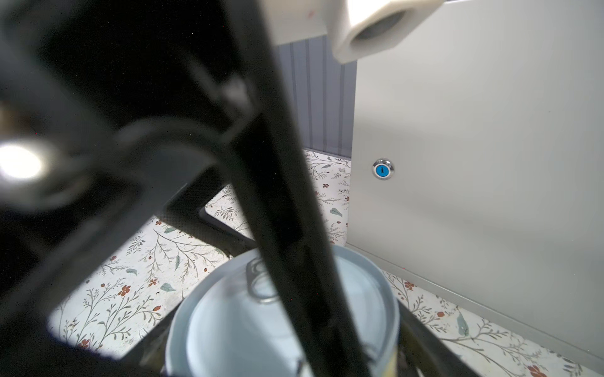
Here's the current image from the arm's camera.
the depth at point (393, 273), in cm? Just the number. 33.9
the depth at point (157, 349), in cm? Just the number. 6.5
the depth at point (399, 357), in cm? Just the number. 7.6
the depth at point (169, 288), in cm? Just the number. 36.1
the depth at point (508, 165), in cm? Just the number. 19.4
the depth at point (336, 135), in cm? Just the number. 68.4
